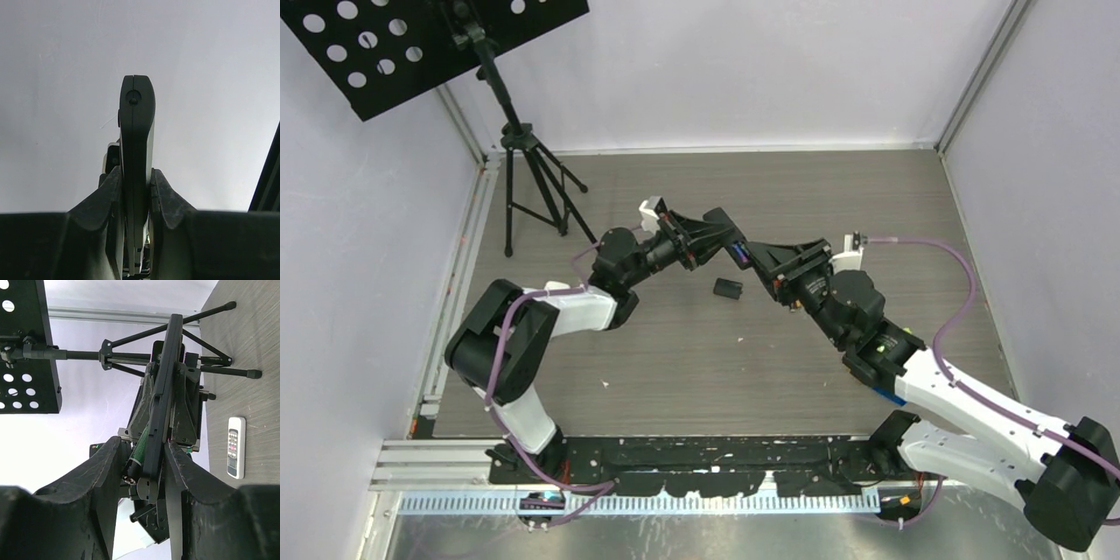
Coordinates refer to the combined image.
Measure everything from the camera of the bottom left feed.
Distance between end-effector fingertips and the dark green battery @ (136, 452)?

My estimate: 8 millimeters.

